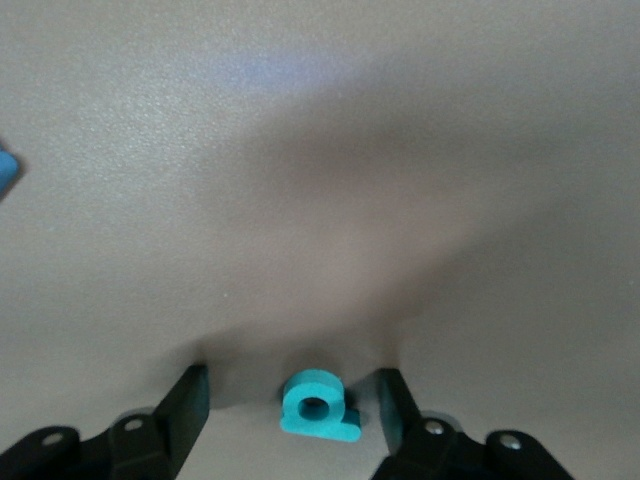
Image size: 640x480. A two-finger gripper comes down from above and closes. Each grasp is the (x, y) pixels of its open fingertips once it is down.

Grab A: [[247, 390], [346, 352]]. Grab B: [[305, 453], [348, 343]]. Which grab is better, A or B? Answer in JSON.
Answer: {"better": "B", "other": "slips"}

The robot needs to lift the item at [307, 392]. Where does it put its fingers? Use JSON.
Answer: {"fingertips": [[311, 446], [339, 350]]}

